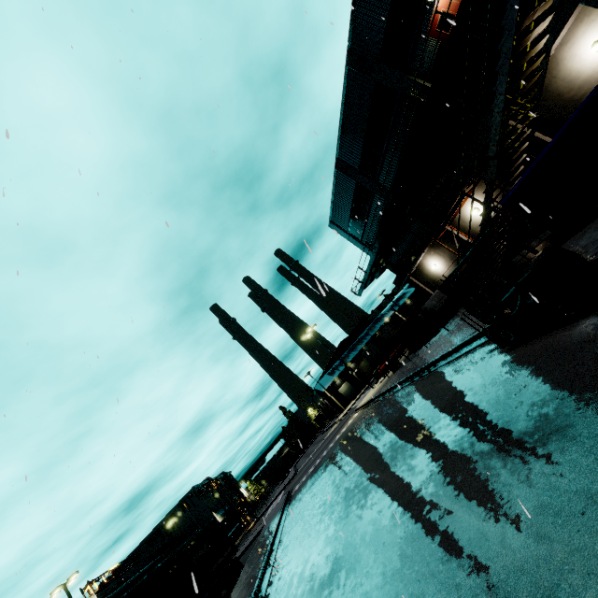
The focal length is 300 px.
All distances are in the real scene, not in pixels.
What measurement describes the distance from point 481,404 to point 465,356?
14.9 ft

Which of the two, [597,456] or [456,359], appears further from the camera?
[456,359]

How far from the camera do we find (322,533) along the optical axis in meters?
9.85

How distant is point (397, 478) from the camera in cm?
757

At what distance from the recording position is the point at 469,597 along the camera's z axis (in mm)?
3172

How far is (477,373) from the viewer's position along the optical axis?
26.8 ft

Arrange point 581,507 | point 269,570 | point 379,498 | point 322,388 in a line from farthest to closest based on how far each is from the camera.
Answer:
point 322,388
point 269,570
point 379,498
point 581,507

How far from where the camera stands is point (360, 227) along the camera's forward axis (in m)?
30.2

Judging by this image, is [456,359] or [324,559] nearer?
[324,559]

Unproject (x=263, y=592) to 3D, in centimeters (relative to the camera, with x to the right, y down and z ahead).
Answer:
(-127, 1037, 1055)

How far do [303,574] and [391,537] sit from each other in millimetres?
4739

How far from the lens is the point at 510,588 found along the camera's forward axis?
285 centimetres

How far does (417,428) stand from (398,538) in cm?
439

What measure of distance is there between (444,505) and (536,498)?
6.24ft

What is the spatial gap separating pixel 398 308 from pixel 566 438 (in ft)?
241

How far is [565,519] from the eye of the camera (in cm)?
288

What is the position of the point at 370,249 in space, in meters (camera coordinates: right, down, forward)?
(7.43, -5.10, 31.06)

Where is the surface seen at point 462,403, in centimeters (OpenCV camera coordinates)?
(412, 263, 755)

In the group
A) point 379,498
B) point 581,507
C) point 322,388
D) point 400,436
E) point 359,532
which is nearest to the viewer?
point 581,507

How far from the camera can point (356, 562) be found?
6.12 metres

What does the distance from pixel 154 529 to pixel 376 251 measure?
86.6 m

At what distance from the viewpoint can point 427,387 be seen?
12273 mm

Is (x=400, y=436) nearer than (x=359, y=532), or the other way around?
(x=359, y=532)
